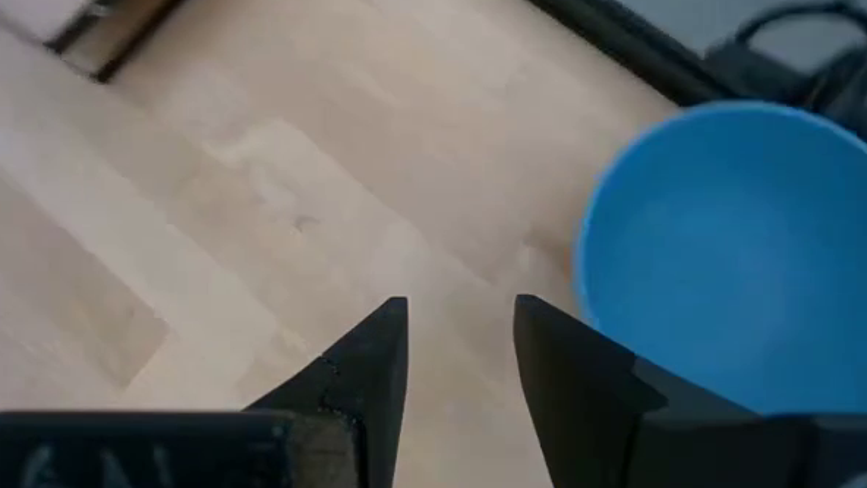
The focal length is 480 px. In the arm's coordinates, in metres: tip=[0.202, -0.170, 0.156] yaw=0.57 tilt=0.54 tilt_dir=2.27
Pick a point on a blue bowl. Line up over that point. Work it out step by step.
Blue bowl: at (728, 251)
Spot straight below the gripper: (455, 317)
Offset right in the image ≈ 0.155 m
Offset up in the image ≈ 0.036 m
Image right, in the arm's axes = (cos(yaw), sin(yaw)) = (cos(0.57), sin(0.57)) = (0.842, 0.540)
Image up, in the arm's axes = (-sin(yaw), cos(yaw)) = (-0.540, 0.842)
Move = offset right × image right + offset up × image up = 0.155 × (0.842, 0.540) + 0.036 × (-0.540, 0.842) = (0.111, 0.114) m
New position = tip + move = (0.202, -0.170) + (0.111, 0.114) = (0.313, -0.056) m
Length of the move = √(0.111² + 0.114²) = 0.159 m
Lined up before the move (within 0.02 m)? 0.159 ≥ 0.02, so no
